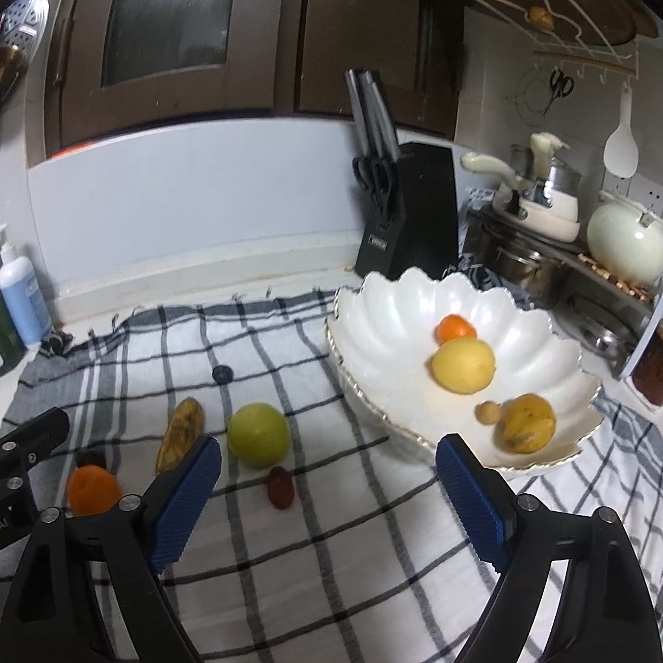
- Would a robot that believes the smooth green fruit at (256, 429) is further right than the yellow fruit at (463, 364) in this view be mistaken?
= yes
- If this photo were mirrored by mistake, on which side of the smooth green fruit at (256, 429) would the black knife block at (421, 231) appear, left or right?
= left
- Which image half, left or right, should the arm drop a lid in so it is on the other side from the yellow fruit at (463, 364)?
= left
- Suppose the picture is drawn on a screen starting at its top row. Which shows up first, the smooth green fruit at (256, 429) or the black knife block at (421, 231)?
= the black knife block
